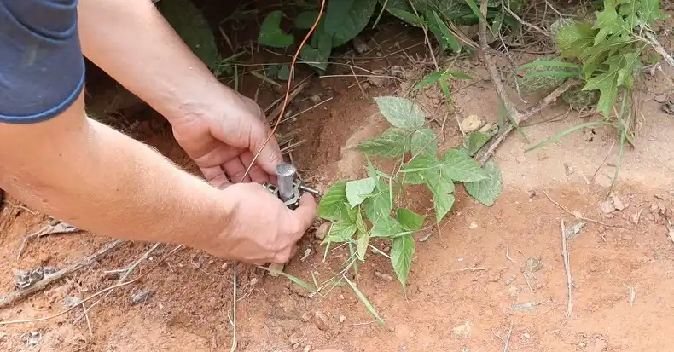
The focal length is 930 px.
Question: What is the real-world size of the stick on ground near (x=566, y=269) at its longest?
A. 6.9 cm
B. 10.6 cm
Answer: B

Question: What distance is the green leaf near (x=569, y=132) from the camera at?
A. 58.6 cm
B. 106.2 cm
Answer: B

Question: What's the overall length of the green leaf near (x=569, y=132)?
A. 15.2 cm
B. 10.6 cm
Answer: B

